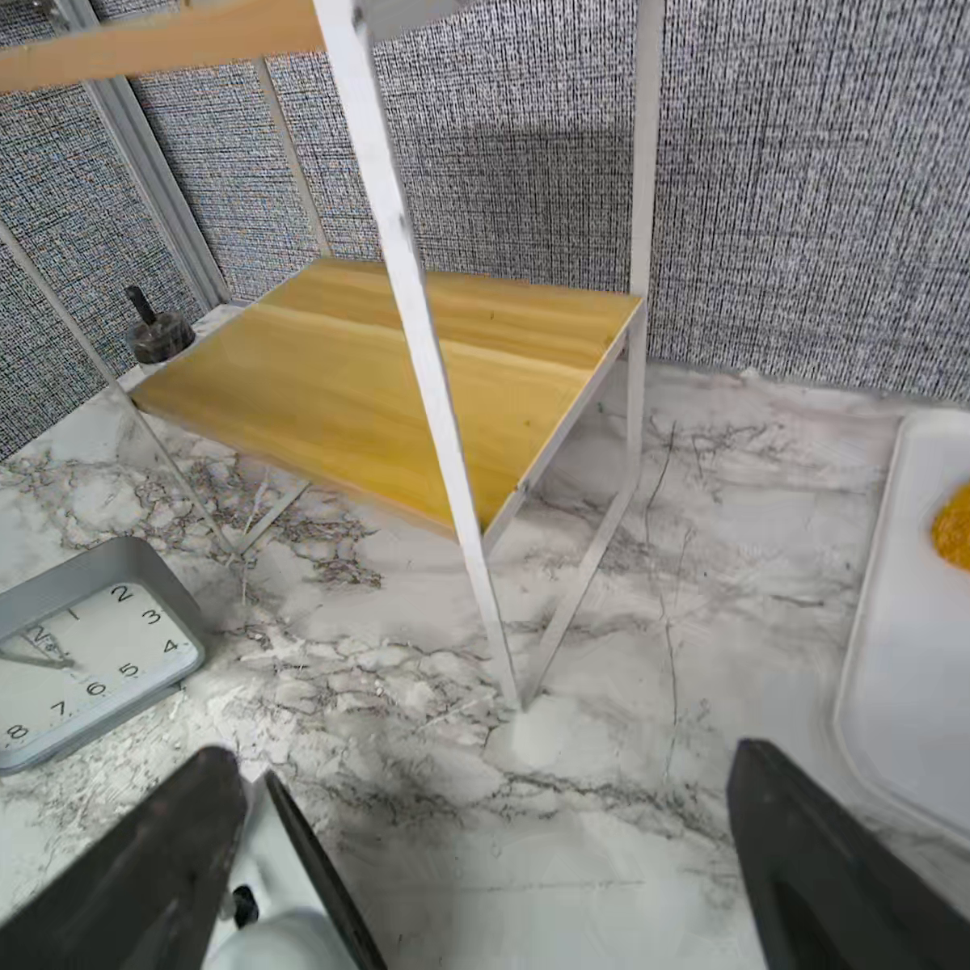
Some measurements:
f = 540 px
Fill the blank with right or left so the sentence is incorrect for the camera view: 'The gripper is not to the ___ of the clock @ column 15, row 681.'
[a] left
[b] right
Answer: [b] right
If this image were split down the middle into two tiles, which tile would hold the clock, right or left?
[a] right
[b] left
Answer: [b] left
